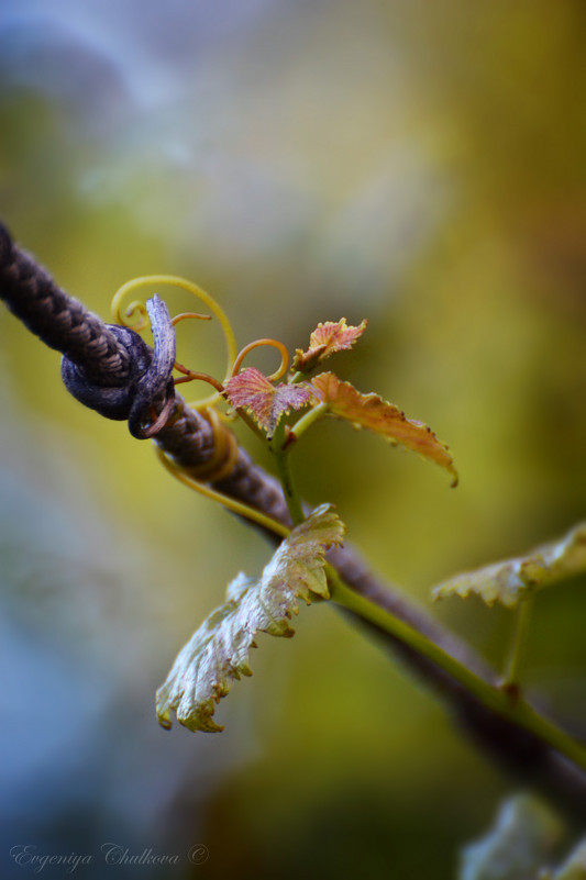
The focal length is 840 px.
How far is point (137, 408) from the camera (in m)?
0.113
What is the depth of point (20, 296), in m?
0.097
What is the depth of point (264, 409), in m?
0.117
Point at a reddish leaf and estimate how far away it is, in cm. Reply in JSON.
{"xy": [380, 419], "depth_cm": 12.6}
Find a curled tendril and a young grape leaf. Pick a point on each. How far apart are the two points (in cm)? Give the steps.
Curled tendril: at (179, 318), depth ≈ 12.6 cm
Young grape leaf: at (249, 619), depth ≈ 11.7 cm
Offset in the image plane ≈ 4.5 cm
Depth offset = 12.6 − 11.7 = 0.9 cm
Total distance = √(offset in the image plane² + depth offset²) = √(4.5² + 0.9²) = 4.6 cm
